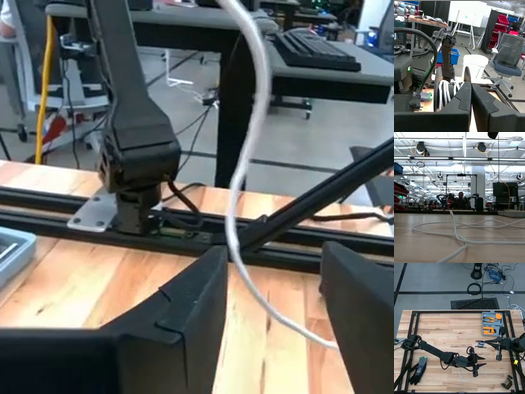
What's the camera's distance to the spot at (x=391, y=179)?
2.247 metres

The spot at (x=277, y=161) is less than 4.4 metres from camera, true? Yes or no?
yes

Distance of the spot at (x=215, y=314) from the lens?
0.088 metres

Pick the farther one: the spot at (x=335, y=136) or the spot at (x=357, y=288).
the spot at (x=335, y=136)

I'd like the distance from the camera to the spot at (x=15, y=184).
0.600 metres

I'm checking: the spot at (x=97, y=338) further than 0.025 metres from the camera? Yes or no?
yes

How far is the spot at (x=215, y=314) located from the spot at (x=357, y=288)?
0.035 metres

